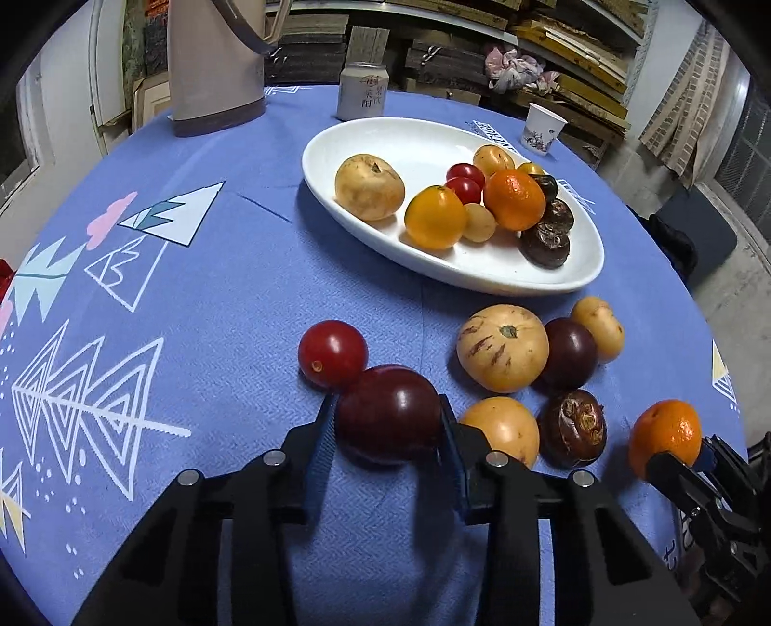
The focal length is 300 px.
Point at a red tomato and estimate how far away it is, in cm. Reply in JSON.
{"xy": [333, 353], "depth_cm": 11.4}
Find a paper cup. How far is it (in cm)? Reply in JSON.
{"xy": [544, 124], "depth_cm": 35.7}
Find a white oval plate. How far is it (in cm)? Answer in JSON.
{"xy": [421, 150], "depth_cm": 27.4}
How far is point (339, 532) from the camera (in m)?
0.097
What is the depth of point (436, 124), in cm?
27.7
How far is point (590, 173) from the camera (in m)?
0.418
